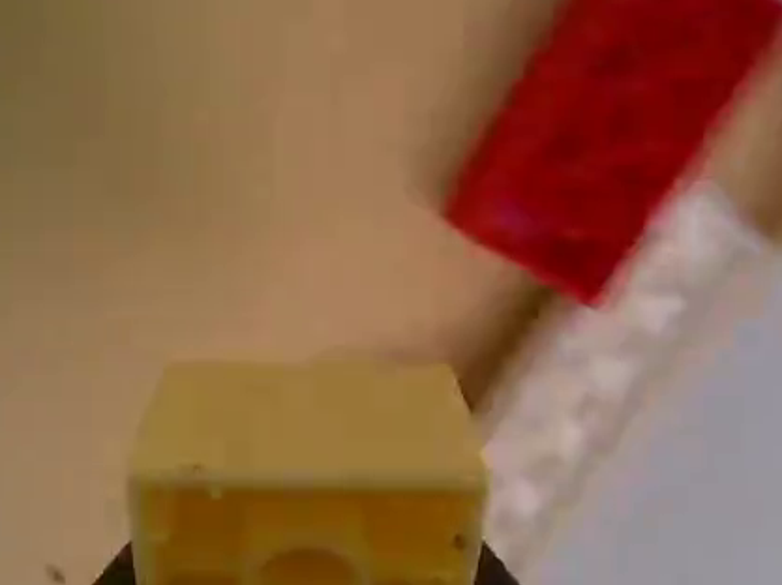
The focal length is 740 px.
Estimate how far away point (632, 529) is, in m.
0.183
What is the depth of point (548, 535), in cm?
15.3
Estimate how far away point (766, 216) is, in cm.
14.8
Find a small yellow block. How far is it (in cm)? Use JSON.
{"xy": [306, 499], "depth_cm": 6.3}
